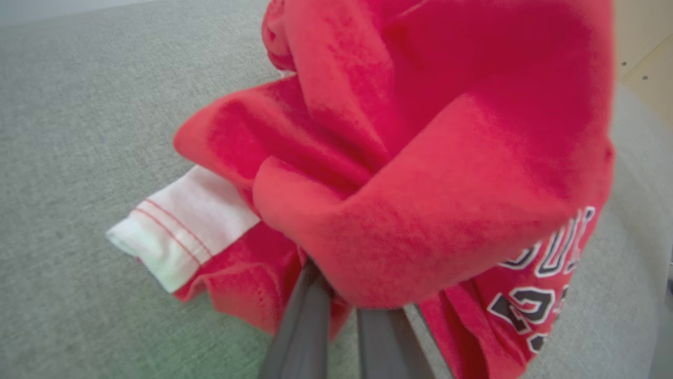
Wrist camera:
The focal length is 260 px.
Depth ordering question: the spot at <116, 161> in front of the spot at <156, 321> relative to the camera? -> no
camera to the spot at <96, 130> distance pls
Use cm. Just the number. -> 11.4
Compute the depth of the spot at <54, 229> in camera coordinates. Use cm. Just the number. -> 8.8
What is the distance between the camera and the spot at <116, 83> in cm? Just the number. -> 13.3
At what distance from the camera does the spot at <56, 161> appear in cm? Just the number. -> 10.2
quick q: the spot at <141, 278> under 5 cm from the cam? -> no
